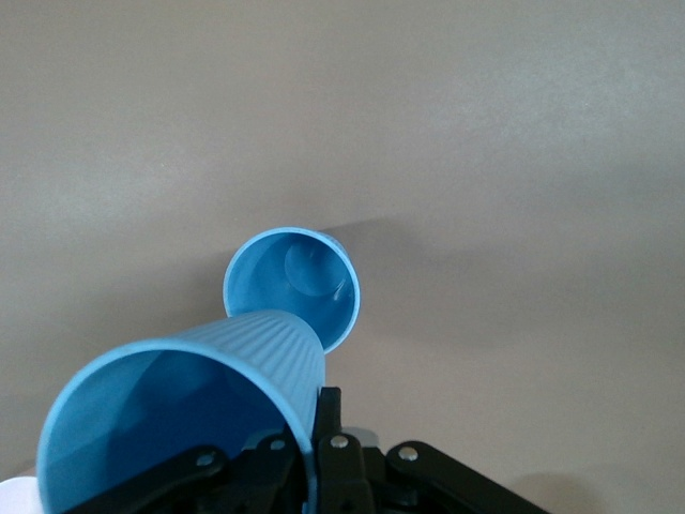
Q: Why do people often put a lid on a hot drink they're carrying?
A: To prevent spills and keep it warm
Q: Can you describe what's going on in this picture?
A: A black gripper reaches in from the bottom of the picture and holds a ribbed blue cup by its side. Another blue cup is just beyond it, with its open end facing the camera. The background is a plain, greyish-beige surface with soft shadows, and a bit of something white shows at the lower left edge.
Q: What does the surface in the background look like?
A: Plain, smooth and greyish-beige
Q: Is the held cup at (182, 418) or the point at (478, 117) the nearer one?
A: The held cup at (182, 418).
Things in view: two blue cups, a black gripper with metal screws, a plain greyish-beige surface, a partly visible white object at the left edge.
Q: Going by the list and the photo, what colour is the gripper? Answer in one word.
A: Black
